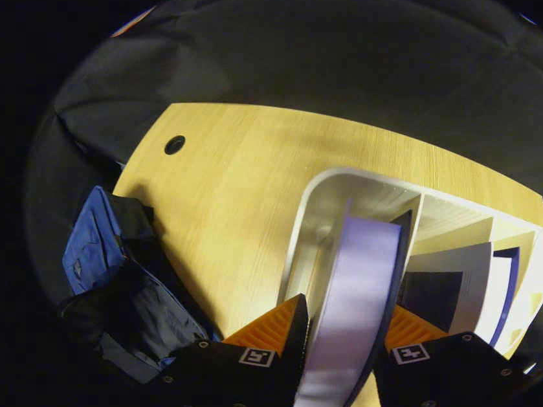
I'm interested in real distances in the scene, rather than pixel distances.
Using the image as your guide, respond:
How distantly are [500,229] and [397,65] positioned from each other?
242mm

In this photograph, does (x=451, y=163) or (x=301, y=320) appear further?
(x=451, y=163)

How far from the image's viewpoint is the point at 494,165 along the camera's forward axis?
0.789 ft

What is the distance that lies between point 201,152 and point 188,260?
8.99 inches

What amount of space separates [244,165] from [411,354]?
35.9 centimetres

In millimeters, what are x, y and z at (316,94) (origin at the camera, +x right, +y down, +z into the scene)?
(62, -211, 299)

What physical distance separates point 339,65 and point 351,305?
0.288 m

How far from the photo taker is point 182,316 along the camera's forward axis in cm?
25.3

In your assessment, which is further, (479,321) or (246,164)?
(246,164)

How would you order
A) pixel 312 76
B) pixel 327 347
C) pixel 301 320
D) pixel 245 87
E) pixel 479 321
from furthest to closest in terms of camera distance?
1. pixel 245 87
2. pixel 312 76
3. pixel 301 320
4. pixel 327 347
5. pixel 479 321

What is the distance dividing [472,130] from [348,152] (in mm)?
230

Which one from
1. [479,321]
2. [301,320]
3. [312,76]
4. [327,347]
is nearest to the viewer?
[479,321]

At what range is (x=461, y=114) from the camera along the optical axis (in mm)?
173

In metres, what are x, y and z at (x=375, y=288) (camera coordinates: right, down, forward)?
(0.055, 0.055, 0.095)

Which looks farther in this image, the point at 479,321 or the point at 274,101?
the point at 274,101

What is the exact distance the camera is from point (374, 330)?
0.274ft

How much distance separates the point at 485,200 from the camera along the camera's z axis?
0.251 m

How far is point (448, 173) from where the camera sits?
28.8 cm

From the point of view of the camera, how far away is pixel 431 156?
1.000 feet

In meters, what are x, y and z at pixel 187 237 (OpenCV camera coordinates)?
(-0.149, 0.064, 0.333)

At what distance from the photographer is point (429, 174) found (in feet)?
0.970

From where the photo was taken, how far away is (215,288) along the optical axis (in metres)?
0.297

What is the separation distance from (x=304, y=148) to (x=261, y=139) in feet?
0.281
